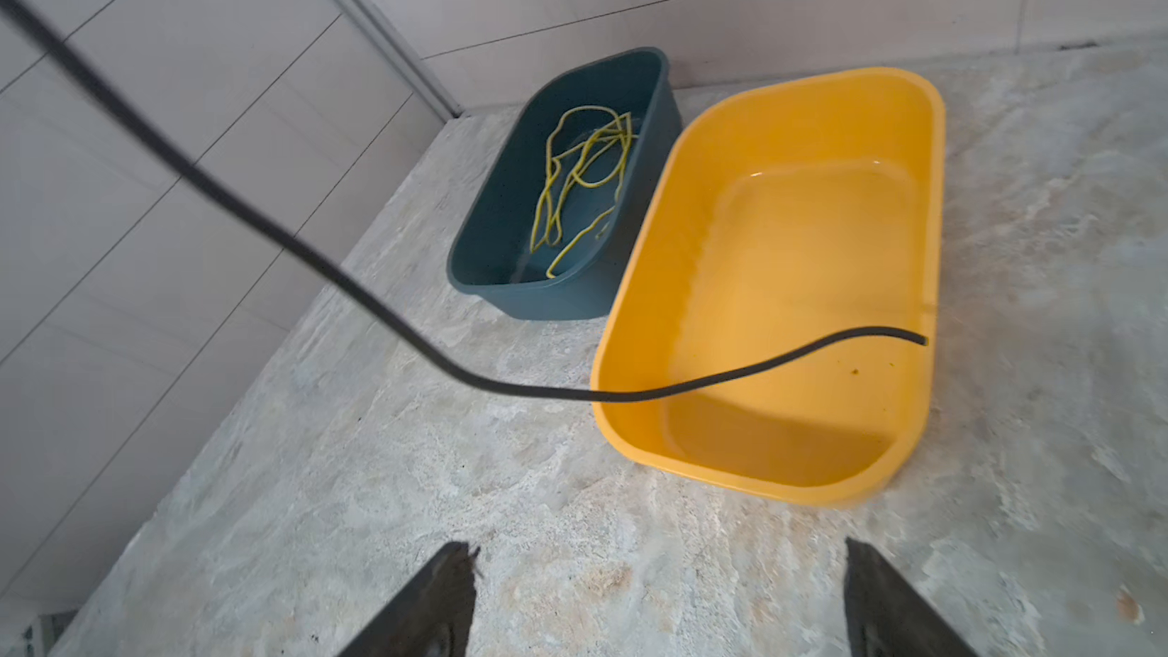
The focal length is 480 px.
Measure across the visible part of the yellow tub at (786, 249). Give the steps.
Physical size: about 16.5 cm
Edge pixels: (628, 265), (937, 294)
Apparent size = sqrt((937 - 628)^2 + (294 - 265)^2) = 310 px
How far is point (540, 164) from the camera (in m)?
0.482
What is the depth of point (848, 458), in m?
0.245
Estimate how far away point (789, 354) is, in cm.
28.5
